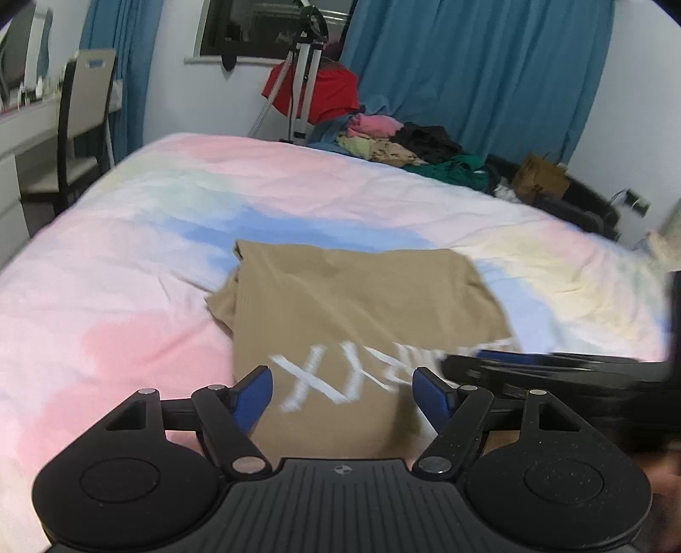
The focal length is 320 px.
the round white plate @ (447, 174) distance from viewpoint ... Not visible
pastel bedspread position in the image ... (127, 255)
